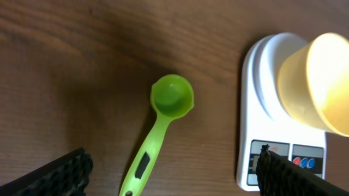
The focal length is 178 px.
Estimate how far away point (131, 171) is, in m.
0.171
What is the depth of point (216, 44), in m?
0.248
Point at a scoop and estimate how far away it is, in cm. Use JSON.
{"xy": [172, 98], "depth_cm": 19.9}
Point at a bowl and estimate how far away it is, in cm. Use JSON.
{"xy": [321, 82], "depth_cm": 24.9}
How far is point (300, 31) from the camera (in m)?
0.327
